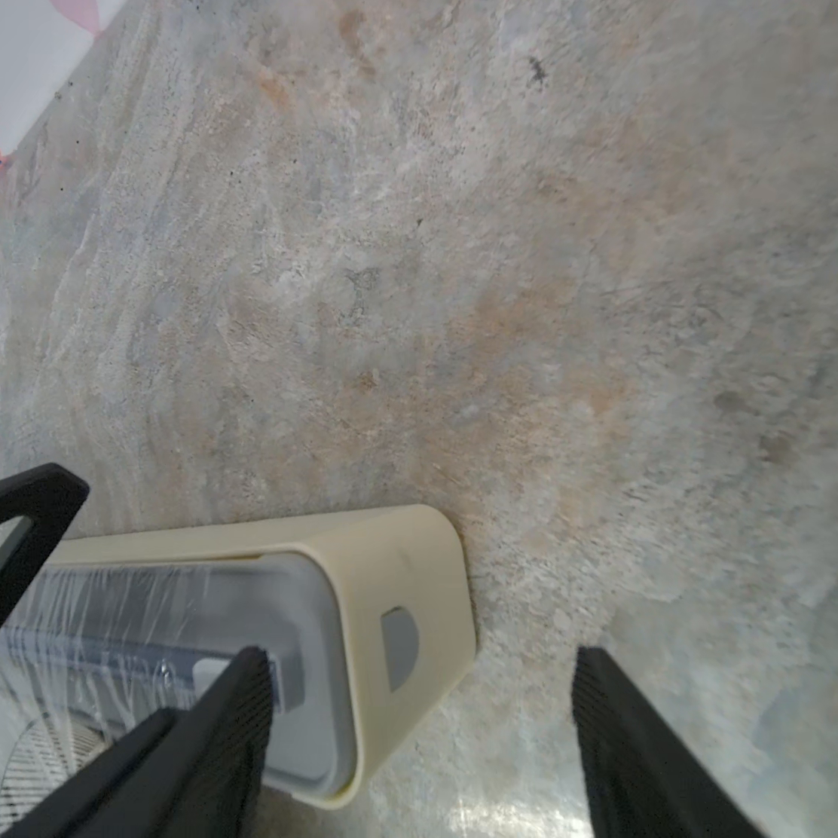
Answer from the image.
Operator: Along the approach vector, what's the offset from the TCP to the box at (398, 575), in centimetres? A rough figure will do. Don't use digits.
Robot: Three centimetres
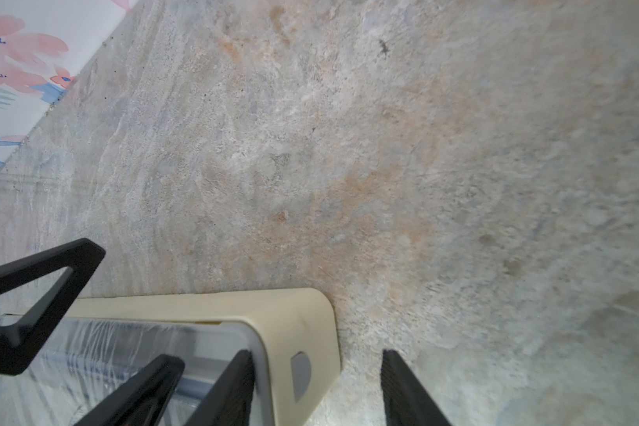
Operator: Along the approach vector, what's the offset from the TCP to the long cream box at (290, 309), in centimetres? A rough figure will do. Don't use digits.
Robot: Three centimetres
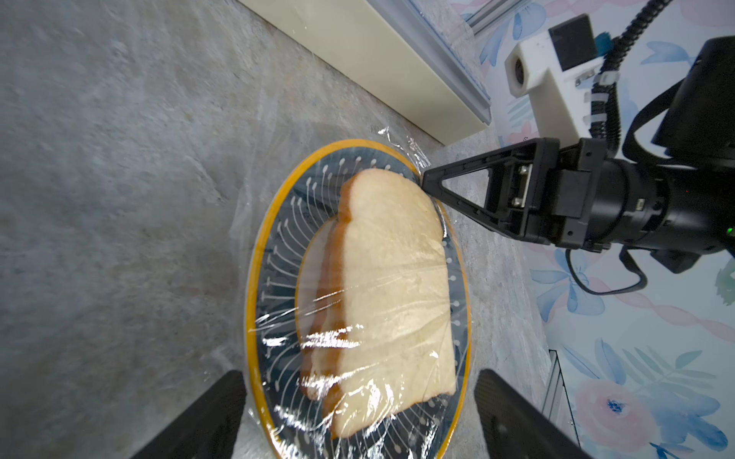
Operator: Along the approach vector, what's the offset from the TCP to the wrap at (338, 337), in centimetres? A rough figure will do. Don't use digits.
Robot: Two centimetres
